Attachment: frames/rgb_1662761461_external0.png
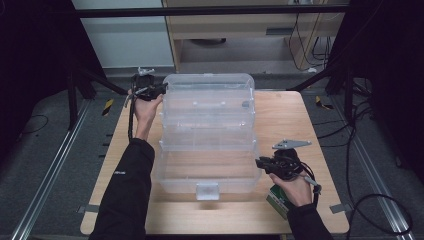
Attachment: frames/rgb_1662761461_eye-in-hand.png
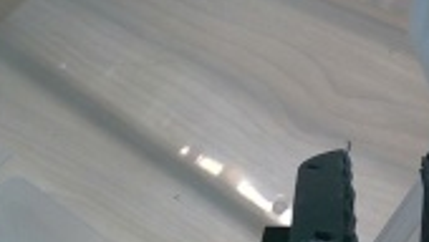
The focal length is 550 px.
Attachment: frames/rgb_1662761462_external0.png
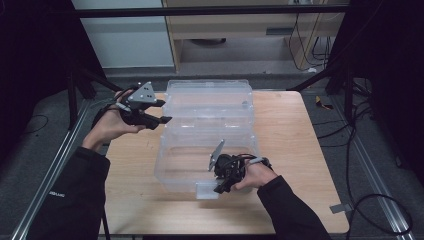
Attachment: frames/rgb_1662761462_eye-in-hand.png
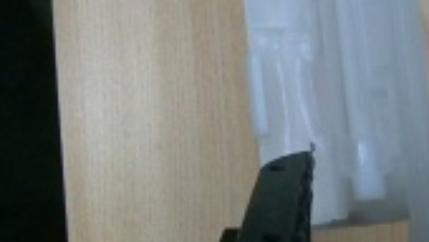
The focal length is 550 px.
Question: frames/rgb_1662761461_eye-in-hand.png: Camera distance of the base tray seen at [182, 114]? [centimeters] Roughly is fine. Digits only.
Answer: 28

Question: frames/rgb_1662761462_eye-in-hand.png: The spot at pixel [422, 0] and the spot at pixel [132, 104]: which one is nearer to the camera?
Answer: spot at pixel [422, 0]

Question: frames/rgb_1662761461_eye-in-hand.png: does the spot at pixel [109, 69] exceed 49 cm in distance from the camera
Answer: no

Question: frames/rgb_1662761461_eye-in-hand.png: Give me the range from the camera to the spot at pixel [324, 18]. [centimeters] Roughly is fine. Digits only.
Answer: 28

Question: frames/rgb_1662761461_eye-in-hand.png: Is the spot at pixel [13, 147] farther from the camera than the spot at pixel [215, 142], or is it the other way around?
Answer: spot at pixel [13, 147]

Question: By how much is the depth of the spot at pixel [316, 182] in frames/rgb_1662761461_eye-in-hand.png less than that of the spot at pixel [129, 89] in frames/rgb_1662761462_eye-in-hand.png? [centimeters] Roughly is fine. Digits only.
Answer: 11

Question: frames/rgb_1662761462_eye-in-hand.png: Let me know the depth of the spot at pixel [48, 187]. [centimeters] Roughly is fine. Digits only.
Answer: 26

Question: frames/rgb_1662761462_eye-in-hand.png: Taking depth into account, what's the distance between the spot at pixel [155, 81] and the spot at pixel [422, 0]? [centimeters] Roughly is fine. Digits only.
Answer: 9

